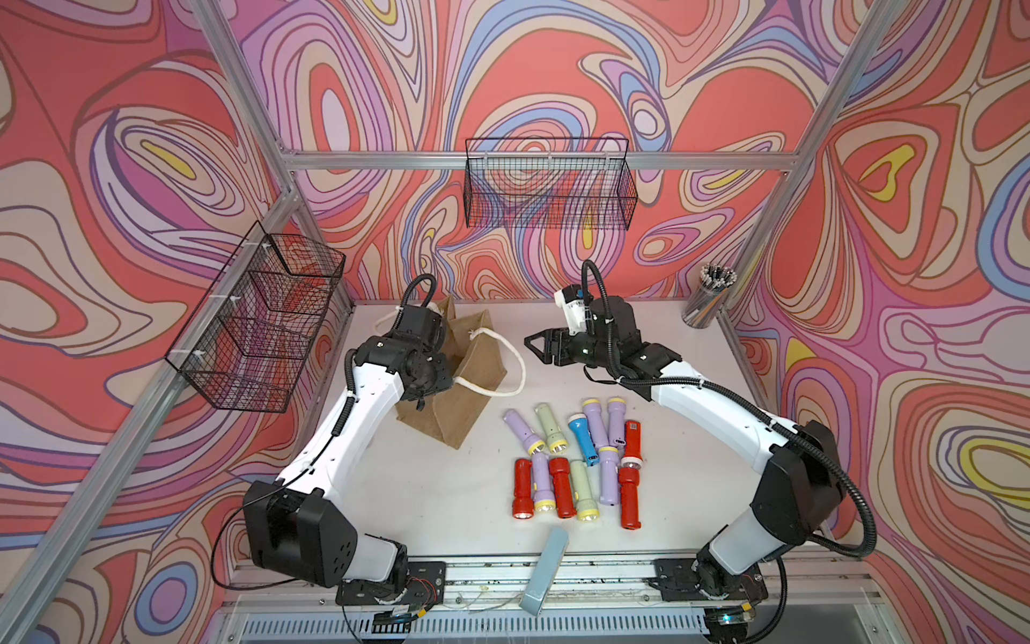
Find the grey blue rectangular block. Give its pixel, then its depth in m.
(538, 590), 0.703 m
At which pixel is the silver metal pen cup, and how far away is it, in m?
(699, 312), 1.121 m
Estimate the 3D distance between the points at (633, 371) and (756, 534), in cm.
27.4
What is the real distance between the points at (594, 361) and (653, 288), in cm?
65.2
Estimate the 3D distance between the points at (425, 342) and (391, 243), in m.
0.577
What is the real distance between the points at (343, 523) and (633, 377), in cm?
42.9
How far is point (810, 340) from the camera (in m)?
0.893
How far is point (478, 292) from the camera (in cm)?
124.6
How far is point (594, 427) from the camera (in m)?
0.927
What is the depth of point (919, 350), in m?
0.650
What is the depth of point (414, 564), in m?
0.767
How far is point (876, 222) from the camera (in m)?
0.727
